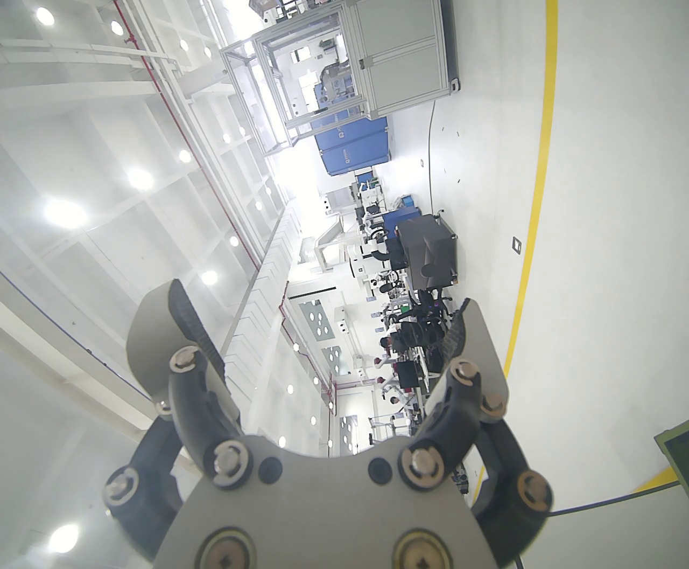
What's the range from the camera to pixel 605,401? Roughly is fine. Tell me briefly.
Measured from the camera, pixel 605,401 is 1.2m away.
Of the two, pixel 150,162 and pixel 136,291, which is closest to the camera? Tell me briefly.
The nearer to the camera, of pixel 150,162 and pixel 136,291, is pixel 136,291.
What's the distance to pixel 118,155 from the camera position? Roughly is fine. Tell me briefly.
In camera coordinates, pixel 118,155 has a depth of 4.0m.
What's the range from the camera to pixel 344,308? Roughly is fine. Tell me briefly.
The camera is separated from pixel 344,308 by 7.5m.
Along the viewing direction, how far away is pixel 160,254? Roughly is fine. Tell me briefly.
From where the picture was taken, pixel 160,254 is about 4.5m away.
